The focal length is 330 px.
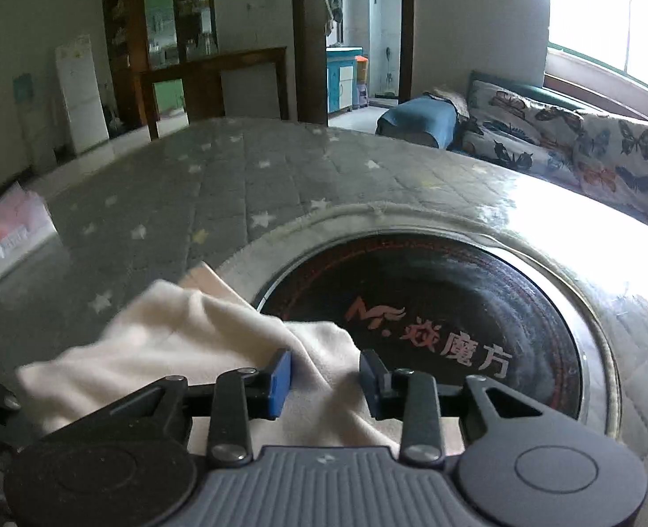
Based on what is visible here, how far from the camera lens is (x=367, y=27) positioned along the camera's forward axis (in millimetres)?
3277

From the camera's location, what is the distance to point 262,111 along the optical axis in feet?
7.784

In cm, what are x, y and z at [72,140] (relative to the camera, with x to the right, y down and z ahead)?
(-296.0, -149.5, 283.8)

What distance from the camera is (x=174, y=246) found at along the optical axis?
0.278 meters

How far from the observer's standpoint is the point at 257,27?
6.547 ft

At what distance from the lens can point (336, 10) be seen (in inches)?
113.76

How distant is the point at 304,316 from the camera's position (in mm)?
216

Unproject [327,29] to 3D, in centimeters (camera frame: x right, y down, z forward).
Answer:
(1.9, -189.2, 216.4)

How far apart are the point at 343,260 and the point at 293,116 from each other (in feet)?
7.770

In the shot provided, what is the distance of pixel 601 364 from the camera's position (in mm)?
164

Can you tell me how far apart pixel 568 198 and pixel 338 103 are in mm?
3052

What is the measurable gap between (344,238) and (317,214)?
4.3cm

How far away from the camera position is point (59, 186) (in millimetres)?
2342

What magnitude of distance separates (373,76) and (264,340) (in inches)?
174.85

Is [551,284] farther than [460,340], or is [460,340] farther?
[551,284]

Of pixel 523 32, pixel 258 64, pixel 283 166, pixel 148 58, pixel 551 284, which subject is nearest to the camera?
pixel 551 284

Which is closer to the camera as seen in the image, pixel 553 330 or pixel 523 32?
pixel 553 330

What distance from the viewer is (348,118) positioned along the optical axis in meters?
2.974

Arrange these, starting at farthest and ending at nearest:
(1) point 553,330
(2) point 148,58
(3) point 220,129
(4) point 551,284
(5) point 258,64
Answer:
(2) point 148,58, (5) point 258,64, (3) point 220,129, (4) point 551,284, (1) point 553,330

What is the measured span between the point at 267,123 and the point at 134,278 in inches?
17.36

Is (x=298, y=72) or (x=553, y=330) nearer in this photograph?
(x=553, y=330)

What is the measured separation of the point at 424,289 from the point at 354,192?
15.2 cm

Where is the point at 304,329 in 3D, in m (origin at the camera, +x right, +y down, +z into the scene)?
(-0.010, 0.033, 0.163)
